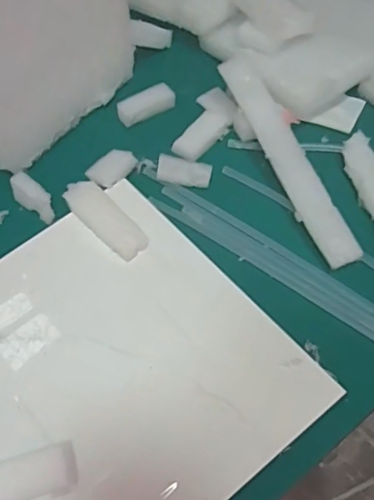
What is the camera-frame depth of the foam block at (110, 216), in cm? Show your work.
Edge pixels: (70, 184), (139, 253)
True size across the line of sight ≈ 9.6 cm
Apparent size = √((139 - 70)² + (253 - 184)²) = 98 px
Focal length ≈ 520 px
Depth = focal length · true size / apparent size = 520 · 9.6 / 98 = 50.9 cm
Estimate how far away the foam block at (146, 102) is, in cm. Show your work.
Edge pixels: (118, 117), (174, 92)
True size across the line of sight ≈ 6.8 cm
Apparent size = √((174 - 118)² + (117 - 92)²) = 61 px
Depth = focal length · true size / apparent size = 520 · 6.8 / 61 = 58.0 cm
